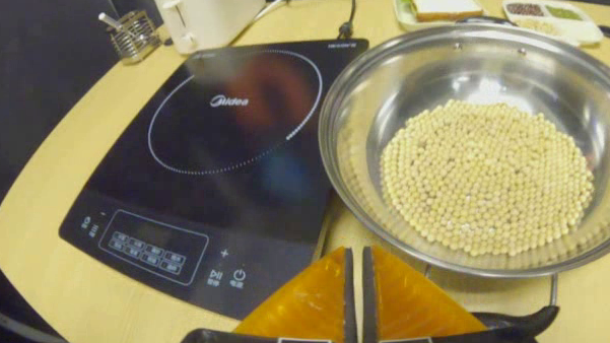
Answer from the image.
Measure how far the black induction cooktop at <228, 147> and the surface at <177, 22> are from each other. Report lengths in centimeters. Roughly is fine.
35 cm
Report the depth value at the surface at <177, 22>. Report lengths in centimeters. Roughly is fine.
48 cm
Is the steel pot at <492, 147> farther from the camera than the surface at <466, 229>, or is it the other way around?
the steel pot at <492, 147>
